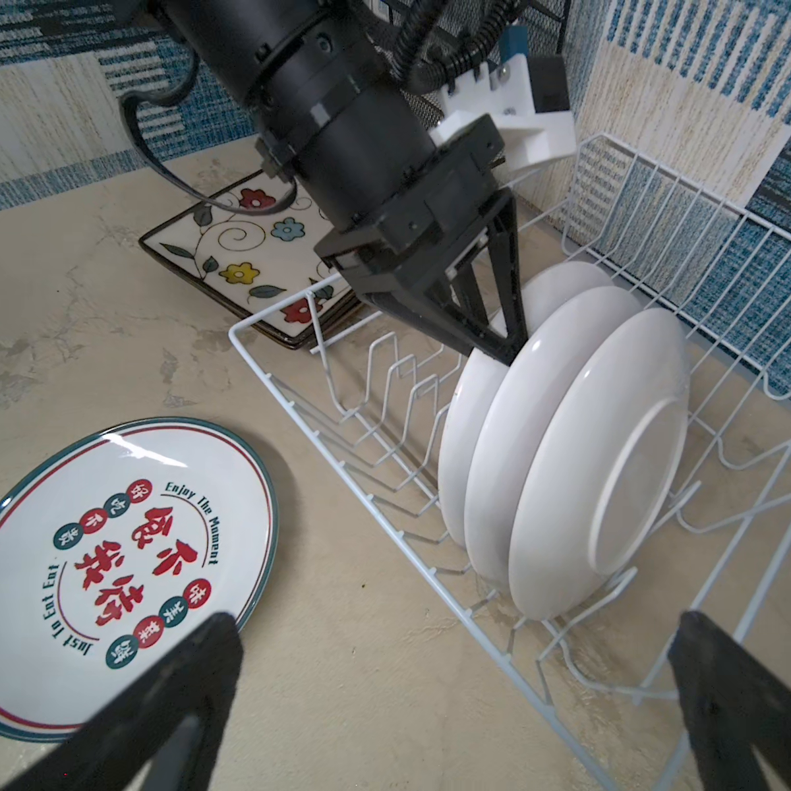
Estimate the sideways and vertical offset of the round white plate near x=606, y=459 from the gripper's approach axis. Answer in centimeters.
7.8 cm to the right, 4.8 cm down.
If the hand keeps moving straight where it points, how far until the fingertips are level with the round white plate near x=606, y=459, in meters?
0.135 m.
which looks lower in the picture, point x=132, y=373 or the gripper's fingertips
The gripper's fingertips.
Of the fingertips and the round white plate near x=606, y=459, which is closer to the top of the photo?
The round white plate near x=606, y=459.
